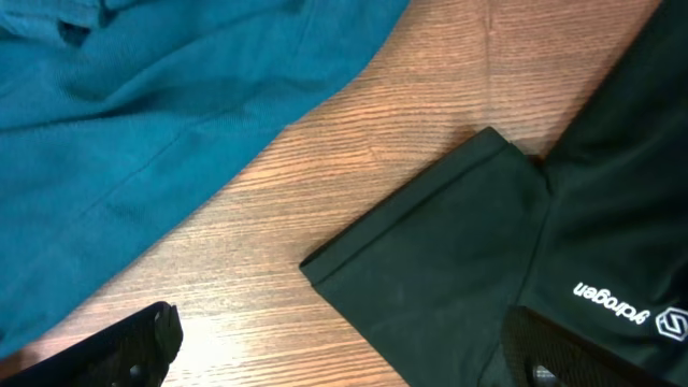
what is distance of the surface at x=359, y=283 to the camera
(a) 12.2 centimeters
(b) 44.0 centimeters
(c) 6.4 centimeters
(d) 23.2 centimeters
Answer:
d
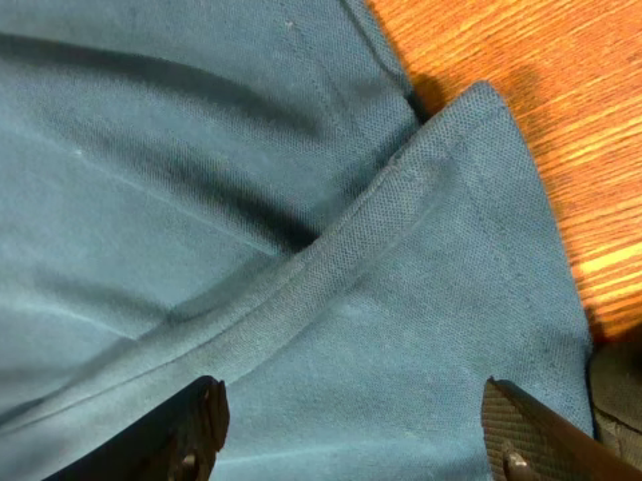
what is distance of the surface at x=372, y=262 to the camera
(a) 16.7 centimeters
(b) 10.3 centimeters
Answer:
a
